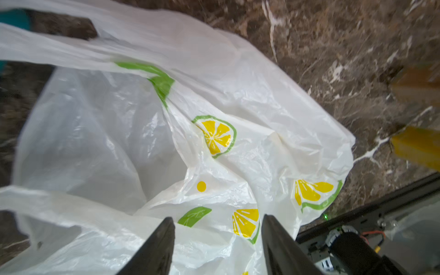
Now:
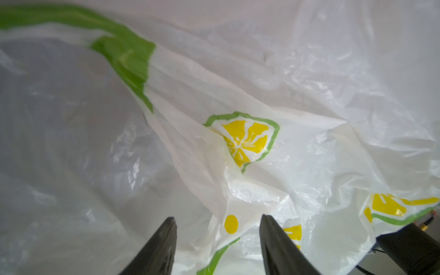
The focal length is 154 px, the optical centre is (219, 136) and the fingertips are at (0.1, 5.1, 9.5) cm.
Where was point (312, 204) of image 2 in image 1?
[266, 195]
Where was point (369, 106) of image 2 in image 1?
[283, 122]
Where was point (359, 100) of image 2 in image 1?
[277, 118]
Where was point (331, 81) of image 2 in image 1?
[260, 106]
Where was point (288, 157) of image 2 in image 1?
[245, 153]
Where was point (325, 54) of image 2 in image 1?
[254, 91]
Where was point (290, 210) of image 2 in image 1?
[249, 196]
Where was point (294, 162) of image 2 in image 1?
[248, 160]
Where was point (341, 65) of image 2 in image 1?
[263, 97]
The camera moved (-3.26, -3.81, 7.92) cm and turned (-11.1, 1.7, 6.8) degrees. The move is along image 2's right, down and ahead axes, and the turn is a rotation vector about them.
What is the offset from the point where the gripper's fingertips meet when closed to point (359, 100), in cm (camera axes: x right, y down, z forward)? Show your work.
Match in image 1: (277, 118)
Lens distortion: small
Corrected for the turn = (277, 118) rotated by (11.1, -1.7, -6.8) degrees = (270, 80)
Disparity in x = 270 - 359 = -89 px
Pixels from centre = 270 - 219 = 51 px
Depth = (focal length · move right - pixels from centre · move ahead) / disparity = (154 · (-3.26) - 51 · 7.92) / (-89) = (-502.04 - 403.92) / (-89) = -905.96 / (-89) = 10.2 cm
Right of the camera = (x - centre x) · depth / focal length = (359 - 219) · 10.2 / 154 = 9.3 cm
Down from the camera = (y - centre y) · depth / focal length = (100 - 136) · 10.2 / 154 = -2.4 cm
From the fingertips = (right, down, depth) - fingertips = (9.3, -2.4, 10.2) - (0.1, 5.1, 9.5) = (9.2, -7.5, 0.7) cm
Between the fingers? no
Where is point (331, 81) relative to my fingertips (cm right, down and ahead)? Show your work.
Match in image 1: (260, 106)
Lens distortion: small
Corrected for the turn = (260, 106) rotated by (11.1, -1.7, -6.8) degrees = (252, 69)
Disparity in x = 252 - 331 = -79 px
Pixels from centre = 252 - 219 = 33 px
Depth = (focal length · move right - pixels from centre · move ahead) / disparity = (154 · (-3.26) - 33 · 7.92) / (-79) = (-502.04 - 261.36) / (-79) = -763.4 / (-79) = 9.7 cm
Right of the camera ≈ 7.1 cm
Down from the camera ≈ -3.2 cm
From the fingertips = (right, down, depth) - fingertips = (7.1, -3.2, 9.7) - (0.1, 5.1, 9.5) = (7.0, -8.3, 0.2) cm
Between the fingers? no
